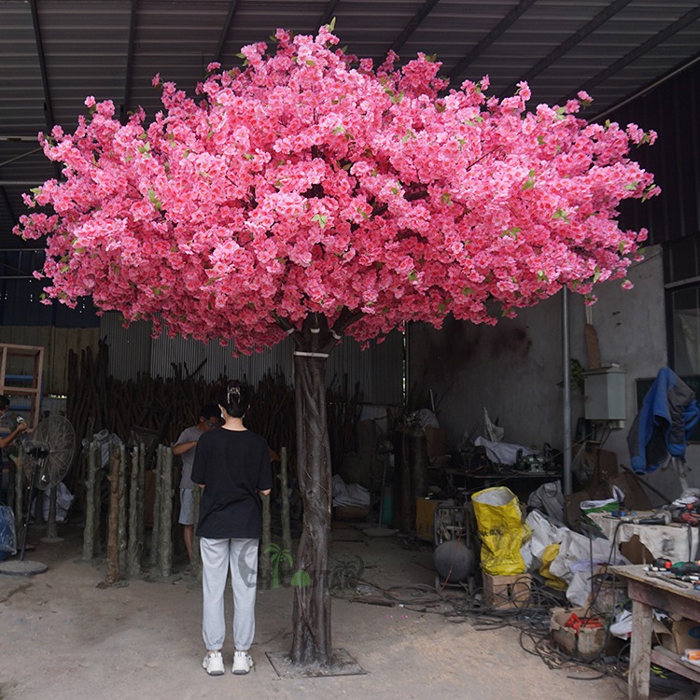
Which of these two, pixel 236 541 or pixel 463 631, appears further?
pixel 463 631

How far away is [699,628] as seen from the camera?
470 centimetres

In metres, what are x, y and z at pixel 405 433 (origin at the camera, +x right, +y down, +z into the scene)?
(0.86, 1.30, 10.95)

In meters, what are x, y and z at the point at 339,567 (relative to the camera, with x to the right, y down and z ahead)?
(-0.12, 2.44, 7.95)

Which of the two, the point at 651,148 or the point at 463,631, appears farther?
the point at 651,148

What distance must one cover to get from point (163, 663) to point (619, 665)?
3.37 m

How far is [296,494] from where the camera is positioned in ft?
39.7

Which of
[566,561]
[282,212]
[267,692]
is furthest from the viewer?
[566,561]

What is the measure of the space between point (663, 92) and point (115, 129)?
5752mm

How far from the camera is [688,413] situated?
623 centimetres

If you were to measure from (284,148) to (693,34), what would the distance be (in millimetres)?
4727

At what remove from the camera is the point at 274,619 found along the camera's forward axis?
248 inches

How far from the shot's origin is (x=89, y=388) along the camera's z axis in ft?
43.3

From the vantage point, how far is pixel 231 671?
196 inches

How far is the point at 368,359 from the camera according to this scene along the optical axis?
570 inches

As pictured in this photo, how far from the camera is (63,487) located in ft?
36.4

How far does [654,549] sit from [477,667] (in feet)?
5.46

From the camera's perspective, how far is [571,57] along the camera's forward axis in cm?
696

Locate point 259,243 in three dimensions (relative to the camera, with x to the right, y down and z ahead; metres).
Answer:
(-0.52, -0.61, 4.05)

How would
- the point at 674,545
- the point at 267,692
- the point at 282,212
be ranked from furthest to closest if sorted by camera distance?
the point at 674,545, the point at 267,692, the point at 282,212

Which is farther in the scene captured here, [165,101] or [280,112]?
[165,101]

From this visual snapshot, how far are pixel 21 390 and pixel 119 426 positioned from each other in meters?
3.69

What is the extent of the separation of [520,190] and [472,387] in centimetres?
796
